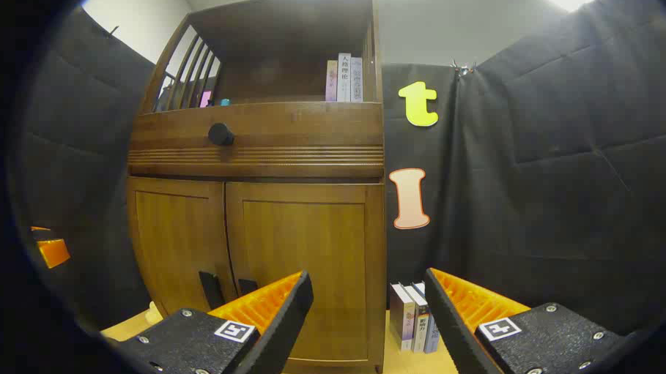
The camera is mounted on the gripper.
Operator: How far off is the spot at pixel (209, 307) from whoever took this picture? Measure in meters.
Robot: 0.386 meters.
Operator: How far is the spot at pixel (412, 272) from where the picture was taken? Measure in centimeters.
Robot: 110.3 centimeters.
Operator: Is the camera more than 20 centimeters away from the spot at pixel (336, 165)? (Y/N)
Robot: Y.
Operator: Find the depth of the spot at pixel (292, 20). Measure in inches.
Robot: 21.1 inches.
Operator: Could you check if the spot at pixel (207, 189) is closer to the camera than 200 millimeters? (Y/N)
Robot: N.
